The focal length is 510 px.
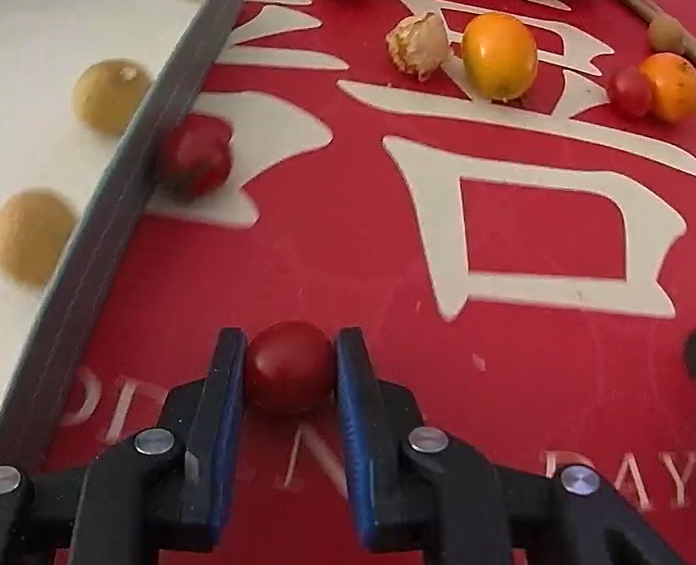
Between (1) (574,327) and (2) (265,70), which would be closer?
(1) (574,327)

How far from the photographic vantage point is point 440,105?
190 millimetres

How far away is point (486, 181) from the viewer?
0.175m

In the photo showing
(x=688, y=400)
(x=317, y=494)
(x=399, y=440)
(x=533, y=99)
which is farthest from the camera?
(x=533, y=99)

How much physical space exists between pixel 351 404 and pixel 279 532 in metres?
0.044

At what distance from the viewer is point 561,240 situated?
167 millimetres

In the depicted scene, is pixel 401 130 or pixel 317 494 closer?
pixel 317 494

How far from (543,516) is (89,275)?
0.114m

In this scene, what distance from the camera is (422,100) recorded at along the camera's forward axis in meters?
0.190

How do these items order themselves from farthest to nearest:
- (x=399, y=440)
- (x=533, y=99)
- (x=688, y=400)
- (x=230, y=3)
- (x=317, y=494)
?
1. (x=533, y=99)
2. (x=230, y=3)
3. (x=688, y=400)
4. (x=317, y=494)
5. (x=399, y=440)

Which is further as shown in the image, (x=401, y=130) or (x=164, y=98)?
(x=401, y=130)

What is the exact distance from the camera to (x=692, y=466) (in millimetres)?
133

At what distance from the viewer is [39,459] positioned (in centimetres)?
10.4

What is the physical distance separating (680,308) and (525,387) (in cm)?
7.9

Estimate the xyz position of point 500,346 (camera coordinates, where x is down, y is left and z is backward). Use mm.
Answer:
(20, -45, -145)

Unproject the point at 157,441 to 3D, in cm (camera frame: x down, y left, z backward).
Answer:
(2.8, 3.2, -8.0)

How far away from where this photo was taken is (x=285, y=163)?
0.165m

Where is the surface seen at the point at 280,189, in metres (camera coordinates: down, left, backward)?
(-0.030, 0.021, -0.160)

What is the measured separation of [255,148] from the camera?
0.166 metres

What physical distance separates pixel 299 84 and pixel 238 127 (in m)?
0.034

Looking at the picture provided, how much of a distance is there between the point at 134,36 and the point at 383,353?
163 mm

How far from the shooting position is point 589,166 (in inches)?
7.42

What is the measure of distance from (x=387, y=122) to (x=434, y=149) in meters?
0.020
